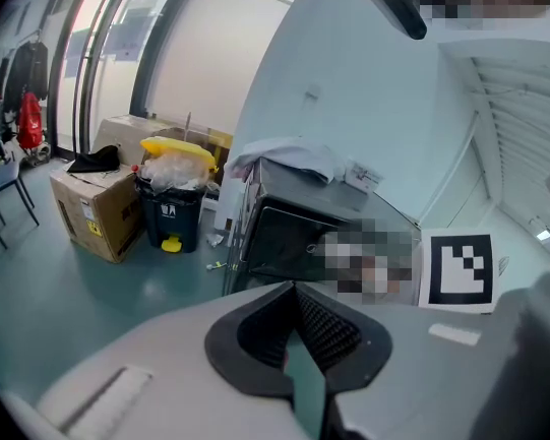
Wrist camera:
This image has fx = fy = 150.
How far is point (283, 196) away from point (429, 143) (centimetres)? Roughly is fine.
178 centimetres
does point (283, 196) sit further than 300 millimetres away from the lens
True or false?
false
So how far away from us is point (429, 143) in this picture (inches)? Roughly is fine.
37 inches
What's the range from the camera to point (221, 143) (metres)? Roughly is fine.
1.39 metres
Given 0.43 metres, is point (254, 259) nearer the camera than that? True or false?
true
